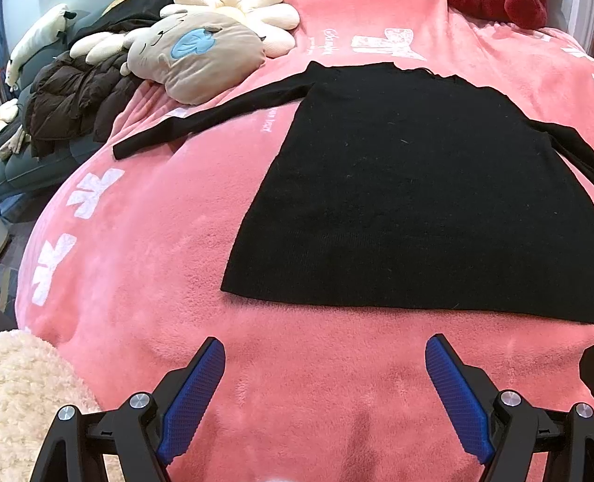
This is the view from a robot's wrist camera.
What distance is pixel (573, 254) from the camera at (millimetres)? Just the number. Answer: 177
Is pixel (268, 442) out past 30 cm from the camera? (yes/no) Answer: No
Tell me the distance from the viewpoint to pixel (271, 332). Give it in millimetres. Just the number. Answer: 185
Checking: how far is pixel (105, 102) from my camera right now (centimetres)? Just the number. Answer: 61.6
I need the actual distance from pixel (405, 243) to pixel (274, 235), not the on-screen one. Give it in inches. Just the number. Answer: 3.8
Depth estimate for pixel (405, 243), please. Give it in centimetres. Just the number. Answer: 20.0
